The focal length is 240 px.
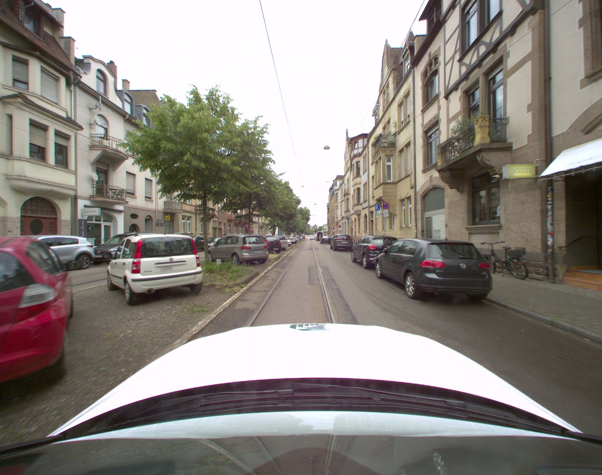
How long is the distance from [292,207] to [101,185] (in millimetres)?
17105

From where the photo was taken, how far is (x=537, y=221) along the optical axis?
663 cm

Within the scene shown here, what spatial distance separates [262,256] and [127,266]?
7.00 metres

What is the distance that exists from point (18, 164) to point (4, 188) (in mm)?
1355

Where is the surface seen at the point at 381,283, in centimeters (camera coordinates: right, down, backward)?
(250, 141, -737)

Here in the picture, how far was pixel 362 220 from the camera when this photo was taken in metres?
30.3

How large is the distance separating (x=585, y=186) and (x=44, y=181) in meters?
22.7

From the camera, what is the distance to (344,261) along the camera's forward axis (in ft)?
44.0

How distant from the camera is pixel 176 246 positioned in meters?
6.73

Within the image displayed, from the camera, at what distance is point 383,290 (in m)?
6.49

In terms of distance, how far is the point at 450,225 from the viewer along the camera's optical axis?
10.8 m

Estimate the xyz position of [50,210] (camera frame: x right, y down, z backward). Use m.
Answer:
(-14.82, -1.60, -14.29)

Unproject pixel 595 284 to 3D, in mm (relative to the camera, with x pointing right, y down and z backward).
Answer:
(6886, 1096, -5428)

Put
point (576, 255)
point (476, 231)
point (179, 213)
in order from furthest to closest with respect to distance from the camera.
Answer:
point (179, 213), point (476, 231), point (576, 255)

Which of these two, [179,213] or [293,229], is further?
[293,229]

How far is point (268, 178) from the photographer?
10.2 meters

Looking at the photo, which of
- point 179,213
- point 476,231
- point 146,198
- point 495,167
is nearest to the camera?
point 495,167

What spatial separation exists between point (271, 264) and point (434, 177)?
32.2 feet

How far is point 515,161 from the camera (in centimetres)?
730

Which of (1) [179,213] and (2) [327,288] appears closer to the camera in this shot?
(2) [327,288]

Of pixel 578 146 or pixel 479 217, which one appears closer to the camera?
pixel 578 146

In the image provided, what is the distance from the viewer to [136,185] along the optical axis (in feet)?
69.1

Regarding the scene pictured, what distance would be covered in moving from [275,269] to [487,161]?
28.6 ft
